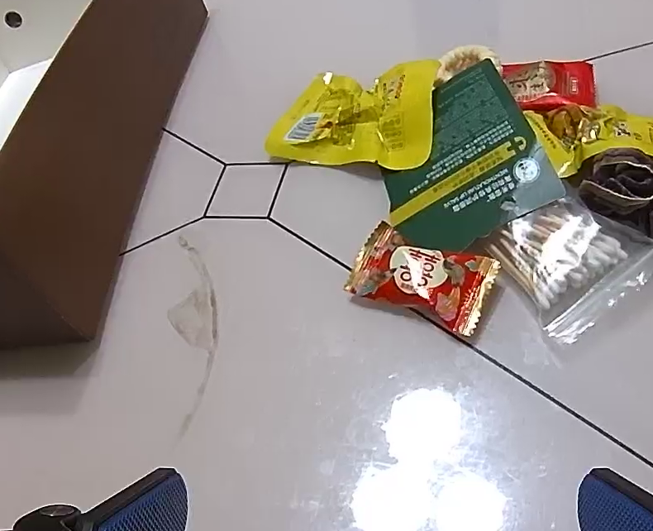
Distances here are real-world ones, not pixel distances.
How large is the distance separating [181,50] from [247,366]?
29.3 centimetres

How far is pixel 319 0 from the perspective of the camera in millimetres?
506

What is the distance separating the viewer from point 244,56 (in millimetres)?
480

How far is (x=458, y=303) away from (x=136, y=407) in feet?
0.584

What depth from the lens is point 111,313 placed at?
359 millimetres

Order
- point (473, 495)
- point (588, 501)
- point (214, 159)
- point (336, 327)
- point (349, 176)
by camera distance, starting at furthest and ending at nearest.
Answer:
point (214, 159) → point (349, 176) → point (336, 327) → point (473, 495) → point (588, 501)

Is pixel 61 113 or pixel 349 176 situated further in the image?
pixel 349 176

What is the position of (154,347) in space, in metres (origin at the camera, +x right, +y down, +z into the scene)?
(-0.097, 0.045, 0.337)

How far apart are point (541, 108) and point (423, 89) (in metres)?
0.073

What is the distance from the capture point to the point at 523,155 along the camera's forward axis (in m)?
0.307

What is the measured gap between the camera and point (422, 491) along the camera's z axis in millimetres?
257

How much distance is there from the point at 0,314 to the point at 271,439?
178 mm

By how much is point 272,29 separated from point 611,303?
362mm

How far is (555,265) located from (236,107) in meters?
0.263

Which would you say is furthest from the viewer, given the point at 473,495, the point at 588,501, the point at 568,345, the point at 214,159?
the point at 214,159

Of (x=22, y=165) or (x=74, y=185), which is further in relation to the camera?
(x=74, y=185)

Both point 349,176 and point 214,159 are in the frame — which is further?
point 214,159

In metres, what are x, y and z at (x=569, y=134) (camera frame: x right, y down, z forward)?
(0.132, -0.075, 0.317)

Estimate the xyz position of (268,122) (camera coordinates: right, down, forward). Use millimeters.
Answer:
(-41, -100, 423)

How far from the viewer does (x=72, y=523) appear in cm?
9.0

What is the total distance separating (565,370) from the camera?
0.272 meters

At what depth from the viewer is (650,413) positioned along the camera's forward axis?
25.0 cm

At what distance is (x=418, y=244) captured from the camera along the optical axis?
328 mm
